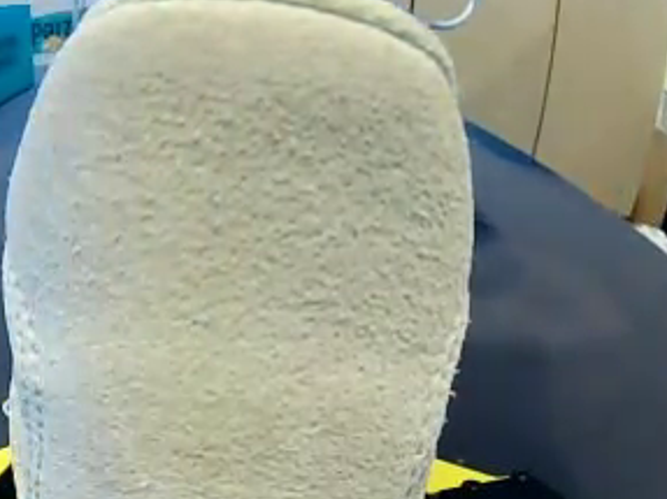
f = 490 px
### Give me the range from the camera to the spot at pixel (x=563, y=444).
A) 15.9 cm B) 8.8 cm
A)

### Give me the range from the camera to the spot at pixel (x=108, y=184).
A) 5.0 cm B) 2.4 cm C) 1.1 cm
A)

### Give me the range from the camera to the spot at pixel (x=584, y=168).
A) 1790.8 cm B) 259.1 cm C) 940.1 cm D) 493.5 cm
B)

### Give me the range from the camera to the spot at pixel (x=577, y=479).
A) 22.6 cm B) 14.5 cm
B)

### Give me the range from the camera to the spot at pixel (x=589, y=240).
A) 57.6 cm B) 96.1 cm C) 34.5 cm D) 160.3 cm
C)

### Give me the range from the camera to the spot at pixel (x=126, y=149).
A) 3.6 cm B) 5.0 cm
B)

